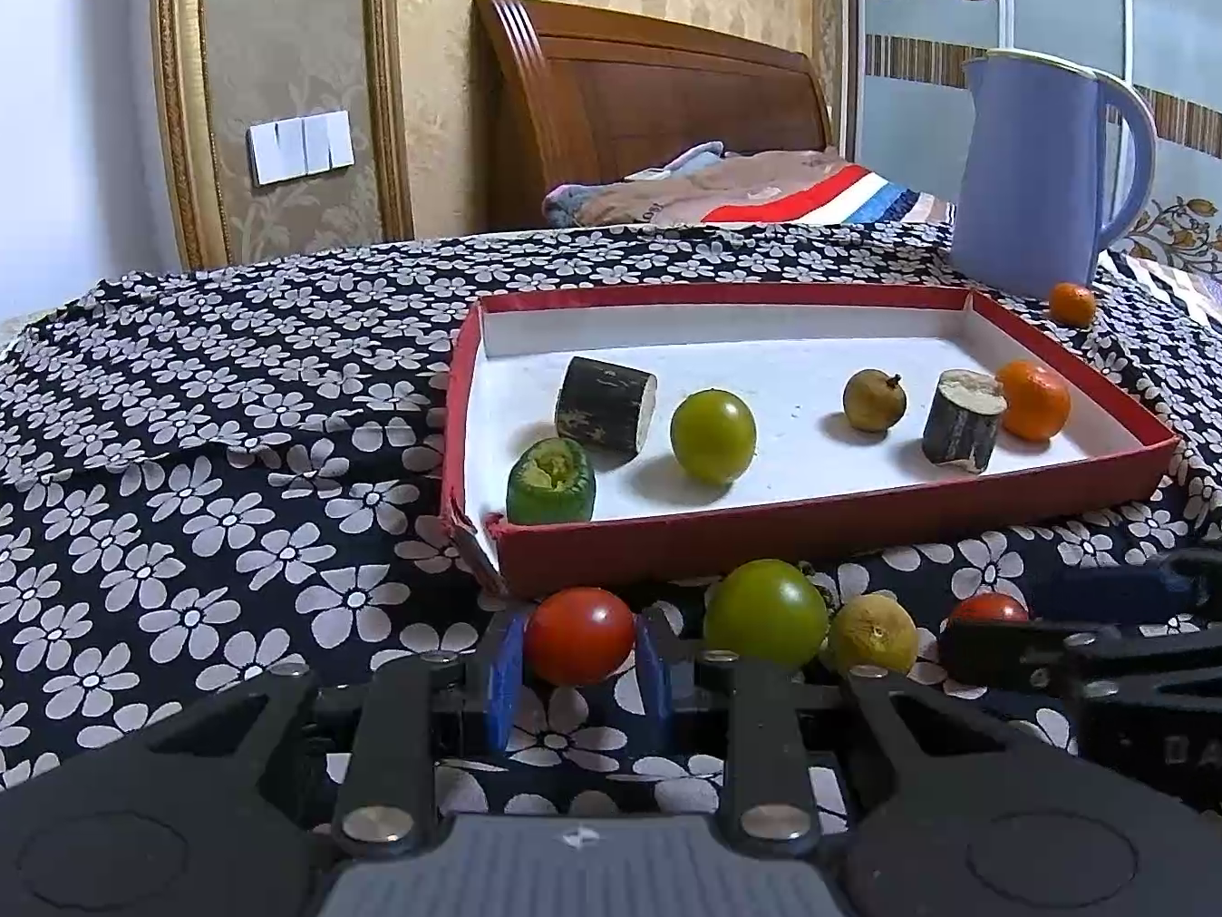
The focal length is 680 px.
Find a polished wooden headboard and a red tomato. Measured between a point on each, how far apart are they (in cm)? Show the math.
Polished wooden headboard: pixel (649, 103), depth ≈ 144.7 cm
Red tomato: pixel (581, 636), depth ≈ 14.5 cm
Difference across the image ≈ 90.2 cm
Depth difference = 144.7 - 14.5 = 130.2 cm
Straight-line distance = sqrt(difference across the image^2 + depth difference^2) = sqrt(90.2^2 + 130.2^2) = 158.4 cm
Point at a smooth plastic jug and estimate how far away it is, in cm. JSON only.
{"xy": [1030, 194], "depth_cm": 48.1}
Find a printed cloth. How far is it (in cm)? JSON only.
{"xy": [132, 512], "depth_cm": 25.2}
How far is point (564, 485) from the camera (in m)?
0.216
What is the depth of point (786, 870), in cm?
5.3
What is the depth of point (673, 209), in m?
1.108
